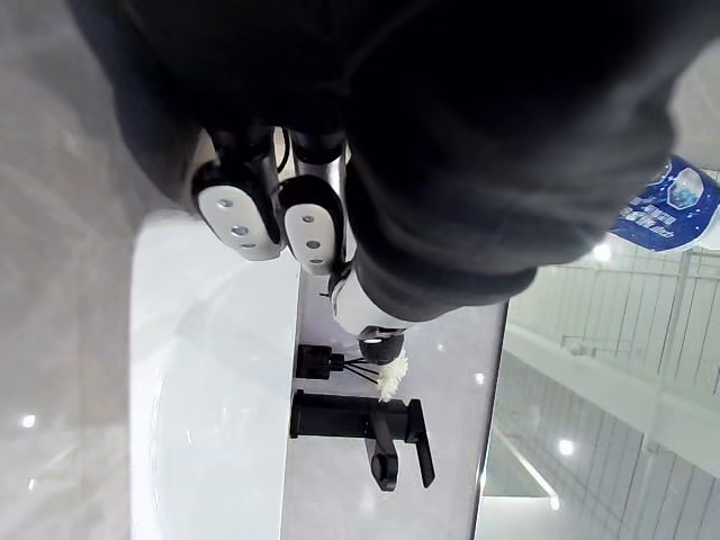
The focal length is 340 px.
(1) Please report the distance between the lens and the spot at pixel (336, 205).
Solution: I'd estimate 9.6 centimeters.
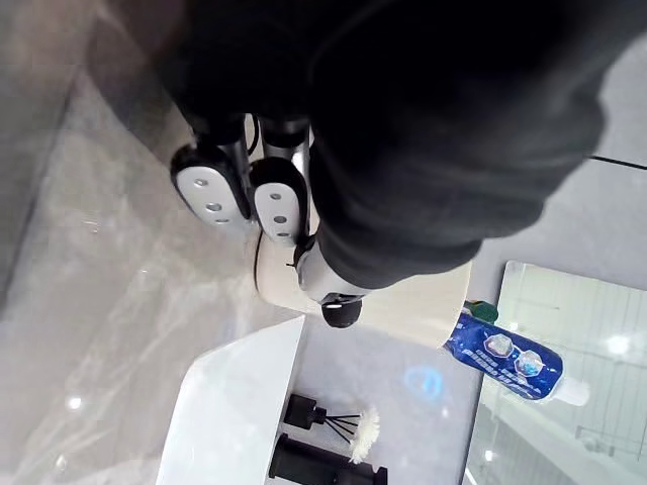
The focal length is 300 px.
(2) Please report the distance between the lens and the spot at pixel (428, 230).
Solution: I'd estimate 6.3 centimeters.
